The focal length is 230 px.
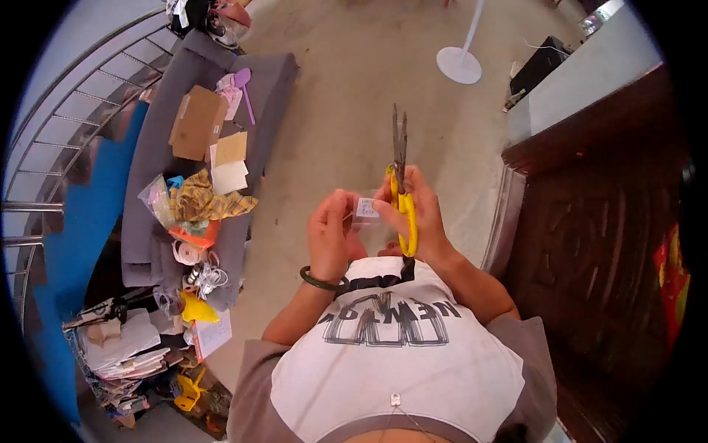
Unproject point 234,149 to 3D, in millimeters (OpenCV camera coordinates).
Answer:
(-702, -405, 1203)

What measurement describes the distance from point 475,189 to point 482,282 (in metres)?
1.29

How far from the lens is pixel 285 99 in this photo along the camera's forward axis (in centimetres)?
138.4

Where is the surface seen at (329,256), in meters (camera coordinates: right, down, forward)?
(-0.027, 0.050, 0.281)

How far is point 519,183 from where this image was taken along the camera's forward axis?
1.31 m

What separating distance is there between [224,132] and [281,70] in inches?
21.71

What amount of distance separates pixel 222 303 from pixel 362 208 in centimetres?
149.8

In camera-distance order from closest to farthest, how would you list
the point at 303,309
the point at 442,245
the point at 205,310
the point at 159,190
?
1. the point at 442,245
2. the point at 303,309
3. the point at 159,190
4. the point at 205,310

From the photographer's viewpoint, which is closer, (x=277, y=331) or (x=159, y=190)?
(x=277, y=331)

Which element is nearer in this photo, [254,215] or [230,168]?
[230,168]

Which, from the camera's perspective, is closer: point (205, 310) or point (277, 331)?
point (277, 331)

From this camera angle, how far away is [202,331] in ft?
4.14

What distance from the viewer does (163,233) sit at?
3.547ft

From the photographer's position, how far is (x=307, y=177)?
1.46 meters

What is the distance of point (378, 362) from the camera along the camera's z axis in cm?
19.3

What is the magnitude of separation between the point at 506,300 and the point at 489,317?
0.178ft

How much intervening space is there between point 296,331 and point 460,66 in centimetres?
194.6

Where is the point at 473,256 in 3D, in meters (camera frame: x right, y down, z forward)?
(0.848, 0.277, 1.395)

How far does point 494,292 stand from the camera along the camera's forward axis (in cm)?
29.5

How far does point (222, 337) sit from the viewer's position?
1526 millimetres

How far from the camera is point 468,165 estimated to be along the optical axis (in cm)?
137.8

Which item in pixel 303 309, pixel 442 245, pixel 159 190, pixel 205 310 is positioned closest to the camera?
pixel 442 245

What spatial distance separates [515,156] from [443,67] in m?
0.87
